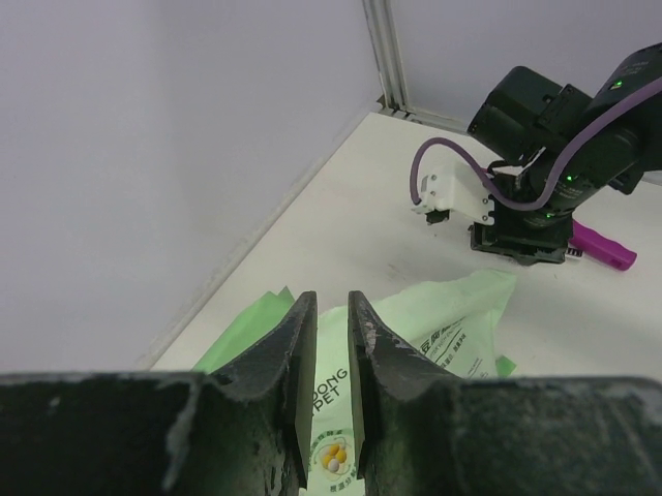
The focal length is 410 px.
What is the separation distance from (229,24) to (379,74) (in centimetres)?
34.5

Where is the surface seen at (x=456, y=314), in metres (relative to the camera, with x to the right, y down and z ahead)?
(0.095, 0.054, 0.320)

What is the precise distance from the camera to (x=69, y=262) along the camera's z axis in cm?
46.8

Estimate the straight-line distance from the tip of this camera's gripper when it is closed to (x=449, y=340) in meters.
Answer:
0.222

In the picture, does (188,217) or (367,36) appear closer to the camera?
(188,217)

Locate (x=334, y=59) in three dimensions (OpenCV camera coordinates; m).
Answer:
(-0.005, -0.312, 0.667)

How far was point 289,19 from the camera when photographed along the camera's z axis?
571mm

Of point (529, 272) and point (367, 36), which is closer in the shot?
point (529, 272)

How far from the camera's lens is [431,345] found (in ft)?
1.071

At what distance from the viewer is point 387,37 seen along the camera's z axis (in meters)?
0.698

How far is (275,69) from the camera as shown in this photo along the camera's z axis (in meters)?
0.587

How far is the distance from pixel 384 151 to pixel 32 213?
519mm

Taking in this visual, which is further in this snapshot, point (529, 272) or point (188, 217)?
point (188, 217)

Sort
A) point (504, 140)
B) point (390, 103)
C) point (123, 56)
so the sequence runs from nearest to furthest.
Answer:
1. point (504, 140)
2. point (123, 56)
3. point (390, 103)

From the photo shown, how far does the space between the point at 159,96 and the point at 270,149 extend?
0.644 feet

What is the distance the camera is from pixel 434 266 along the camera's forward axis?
1.858ft

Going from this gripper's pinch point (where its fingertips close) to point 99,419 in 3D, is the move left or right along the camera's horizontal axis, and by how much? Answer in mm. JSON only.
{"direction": "left", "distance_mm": 16}

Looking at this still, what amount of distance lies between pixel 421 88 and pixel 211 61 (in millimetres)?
410

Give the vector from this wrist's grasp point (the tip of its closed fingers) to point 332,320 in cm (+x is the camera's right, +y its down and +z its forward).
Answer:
(-0.1, 3.3, 13.8)

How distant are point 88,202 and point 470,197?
0.422 meters

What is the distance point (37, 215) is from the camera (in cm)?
42.4

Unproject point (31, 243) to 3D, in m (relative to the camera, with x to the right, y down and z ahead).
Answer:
(-0.329, -0.004, 0.429)

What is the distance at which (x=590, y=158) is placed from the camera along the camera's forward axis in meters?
0.279

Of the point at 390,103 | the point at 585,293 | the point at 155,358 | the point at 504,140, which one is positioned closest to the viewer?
the point at 504,140

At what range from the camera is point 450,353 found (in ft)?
1.123

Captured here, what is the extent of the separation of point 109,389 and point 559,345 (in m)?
0.523

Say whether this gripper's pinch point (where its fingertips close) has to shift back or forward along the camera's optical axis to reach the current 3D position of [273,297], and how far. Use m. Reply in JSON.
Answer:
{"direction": "forward", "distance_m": 0.124}
